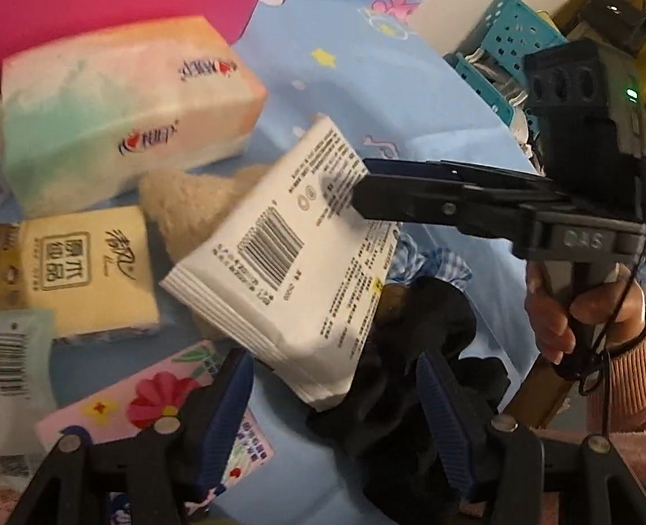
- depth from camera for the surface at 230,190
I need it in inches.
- Around 5.2in
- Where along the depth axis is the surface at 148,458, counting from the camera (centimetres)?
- Around 6.2cm
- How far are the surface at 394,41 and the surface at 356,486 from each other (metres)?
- Around 0.459m
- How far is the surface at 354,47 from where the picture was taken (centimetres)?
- Around 31.8cm
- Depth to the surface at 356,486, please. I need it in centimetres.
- Around 14.3cm
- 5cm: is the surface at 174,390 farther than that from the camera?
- Yes
